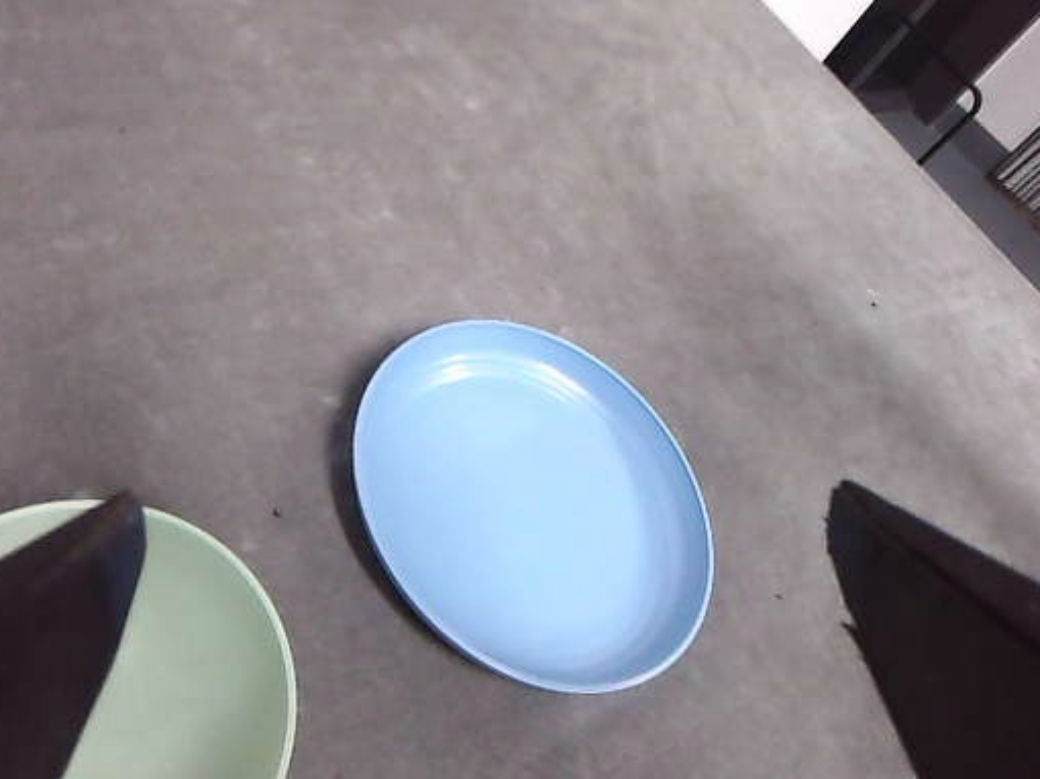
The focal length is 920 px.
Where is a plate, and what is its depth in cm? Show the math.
Location: (527, 502)
Endpoints: (383, 358), (680, 655)
Apparent size = √((680 - 383)² + (655 - 358)²) = 420 px
Actual size ≈ 20.0 cm
Distance from the camera = focal length · actual size / apparent size = 920 · 20.0 / 420 = 43.8 cm
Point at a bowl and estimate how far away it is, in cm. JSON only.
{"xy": [200, 657], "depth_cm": 35.4}
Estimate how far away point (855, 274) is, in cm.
79.6
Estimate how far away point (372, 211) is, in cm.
57.1
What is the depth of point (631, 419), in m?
0.532
